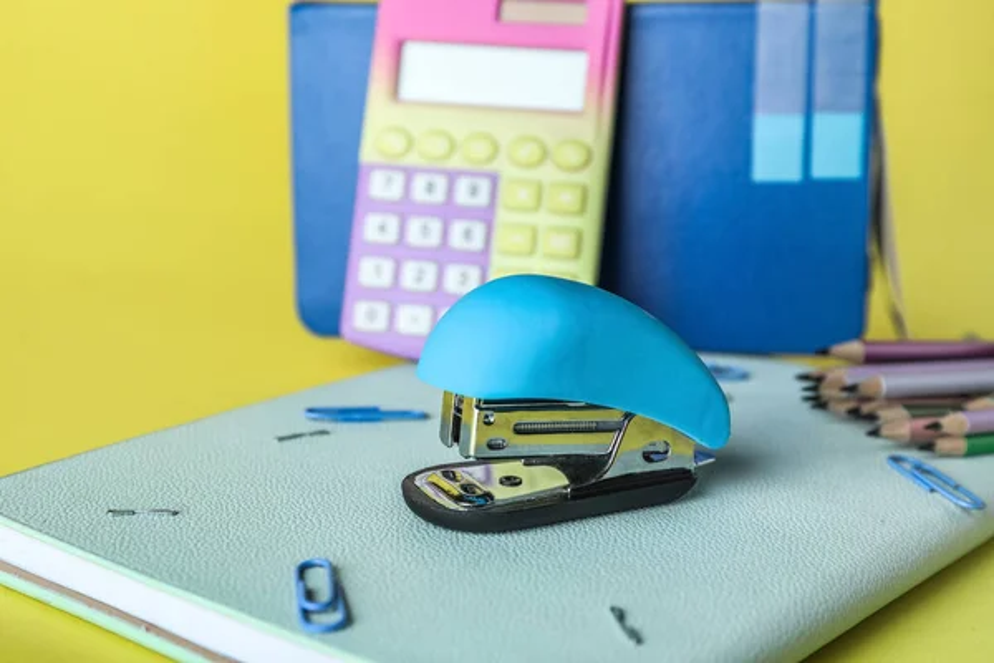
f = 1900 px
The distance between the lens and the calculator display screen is 51.8 centimeters.
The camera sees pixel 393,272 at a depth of 51.4 centimeters.
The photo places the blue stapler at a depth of 37.8 centimeters.
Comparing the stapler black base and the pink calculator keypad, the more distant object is the pink calculator keypad.
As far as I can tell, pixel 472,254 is 51.0 centimeters from the camera.
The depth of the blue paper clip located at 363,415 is 43.4 centimeters.
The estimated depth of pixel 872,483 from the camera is 40.1 centimeters.
